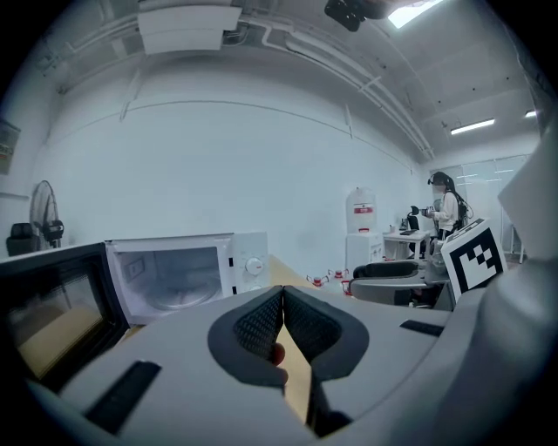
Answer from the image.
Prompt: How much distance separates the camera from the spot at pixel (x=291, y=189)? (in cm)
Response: 114.2 cm

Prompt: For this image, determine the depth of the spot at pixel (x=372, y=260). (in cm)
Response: 114.3 cm

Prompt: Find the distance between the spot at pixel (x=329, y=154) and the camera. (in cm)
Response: 131.8 cm

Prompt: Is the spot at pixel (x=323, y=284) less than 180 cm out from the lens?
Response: Yes

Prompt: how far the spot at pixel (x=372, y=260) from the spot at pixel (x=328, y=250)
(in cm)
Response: 47.3 cm

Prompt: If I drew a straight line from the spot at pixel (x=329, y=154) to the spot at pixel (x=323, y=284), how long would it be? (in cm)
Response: 132.3 cm

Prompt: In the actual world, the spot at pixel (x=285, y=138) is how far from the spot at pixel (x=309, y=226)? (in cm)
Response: 86.5 cm

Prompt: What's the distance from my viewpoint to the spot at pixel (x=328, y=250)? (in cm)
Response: 130.0 cm

